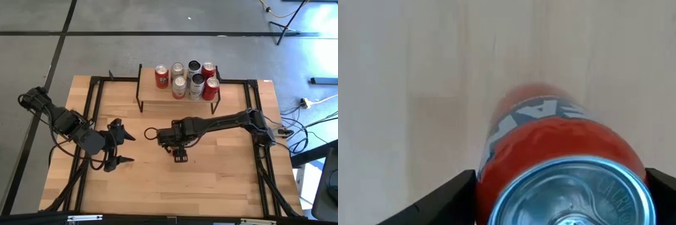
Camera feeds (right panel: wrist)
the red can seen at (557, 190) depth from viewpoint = 8.4 centimetres
